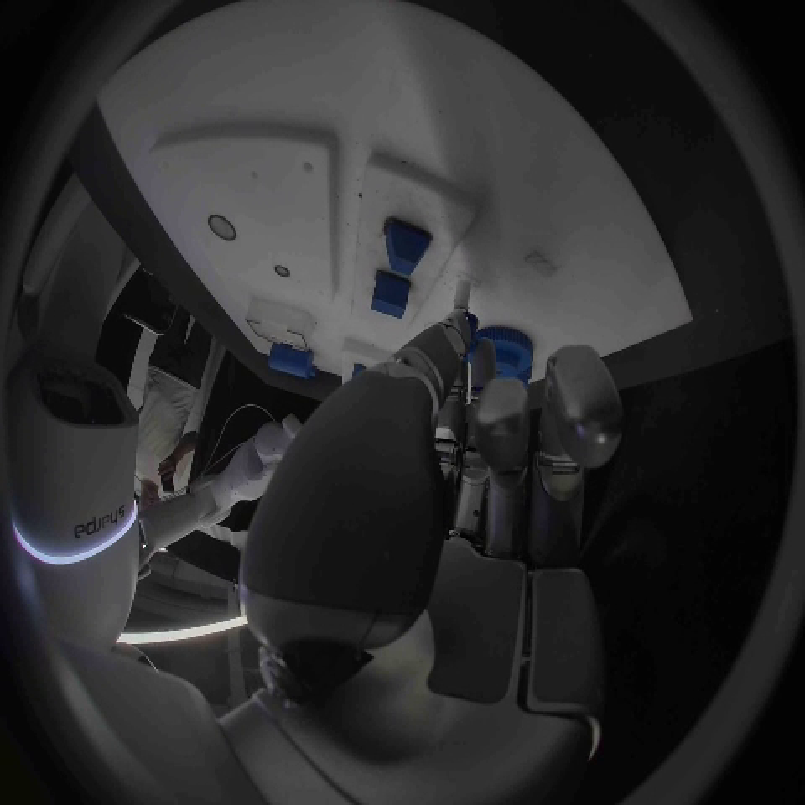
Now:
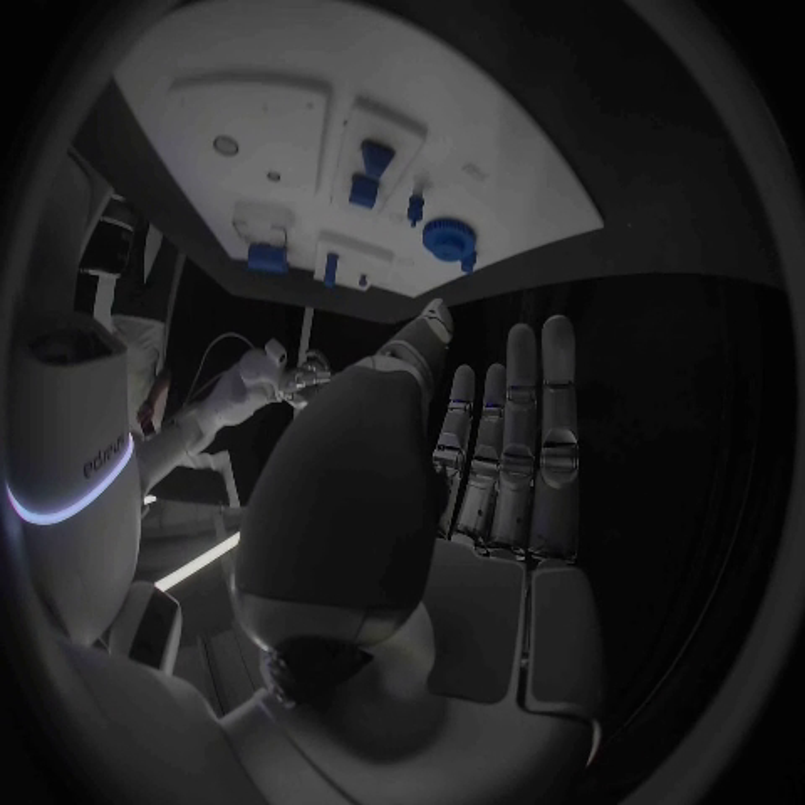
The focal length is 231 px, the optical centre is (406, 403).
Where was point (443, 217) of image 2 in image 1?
[495, 325]
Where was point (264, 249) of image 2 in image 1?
[285, 349]
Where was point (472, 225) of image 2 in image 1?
[530, 335]
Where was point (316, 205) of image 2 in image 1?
[336, 308]
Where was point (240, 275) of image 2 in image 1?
[268, 370]
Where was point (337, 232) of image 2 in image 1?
[365, 340]
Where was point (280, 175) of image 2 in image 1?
[289, 270]
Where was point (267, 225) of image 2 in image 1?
[283, 327]
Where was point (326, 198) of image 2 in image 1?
[347, 301]
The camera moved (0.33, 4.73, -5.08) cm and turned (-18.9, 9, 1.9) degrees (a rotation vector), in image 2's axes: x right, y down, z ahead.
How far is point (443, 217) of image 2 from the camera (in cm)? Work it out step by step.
In image 1: (495, 325)
Lens distortion: too large to triangulate
Estimated depth ≈ 20.6 cm
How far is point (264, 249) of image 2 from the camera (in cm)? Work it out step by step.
In image 1: (285, 349)
Lens distortion: too large to triangulate
Estimated depth ≈ 28.1 cm
